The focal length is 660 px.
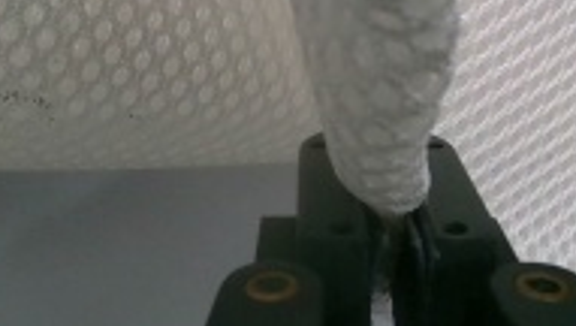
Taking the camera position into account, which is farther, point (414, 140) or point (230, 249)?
point (230, 249)

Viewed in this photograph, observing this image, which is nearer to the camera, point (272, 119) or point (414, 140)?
point (414, 140)

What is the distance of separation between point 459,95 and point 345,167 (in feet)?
0.224

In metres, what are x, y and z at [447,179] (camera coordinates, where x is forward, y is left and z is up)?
(0.091, -0.022, -0.002)

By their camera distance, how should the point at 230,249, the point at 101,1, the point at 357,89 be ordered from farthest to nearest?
the point at 230,249
the point at 101,1
the point at 357,89

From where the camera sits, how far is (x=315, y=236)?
77 mm

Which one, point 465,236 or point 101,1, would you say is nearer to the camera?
point 465,236

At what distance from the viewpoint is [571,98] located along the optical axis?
160mm

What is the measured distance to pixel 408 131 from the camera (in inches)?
3.08

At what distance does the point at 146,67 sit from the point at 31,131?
0.021 meters

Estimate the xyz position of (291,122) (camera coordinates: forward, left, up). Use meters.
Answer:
(0.128, -0.001, 0.008)

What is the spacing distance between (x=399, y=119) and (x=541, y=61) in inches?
3.78

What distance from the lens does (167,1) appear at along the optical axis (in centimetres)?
10.0

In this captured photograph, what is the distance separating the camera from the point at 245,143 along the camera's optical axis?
5.20 inches

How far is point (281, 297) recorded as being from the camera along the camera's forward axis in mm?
69

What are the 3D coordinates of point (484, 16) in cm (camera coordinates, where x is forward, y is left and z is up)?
(14.9, -4.5, 3.4)

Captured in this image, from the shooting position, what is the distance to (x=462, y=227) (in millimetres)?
80

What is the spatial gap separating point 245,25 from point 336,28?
40 mm

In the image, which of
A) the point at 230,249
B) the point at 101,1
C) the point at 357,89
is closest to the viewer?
the point at 357,89

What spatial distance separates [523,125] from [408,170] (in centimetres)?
7.9

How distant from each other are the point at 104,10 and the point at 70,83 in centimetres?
1.4

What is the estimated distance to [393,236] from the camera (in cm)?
9.2

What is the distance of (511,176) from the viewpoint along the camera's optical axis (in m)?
0.148
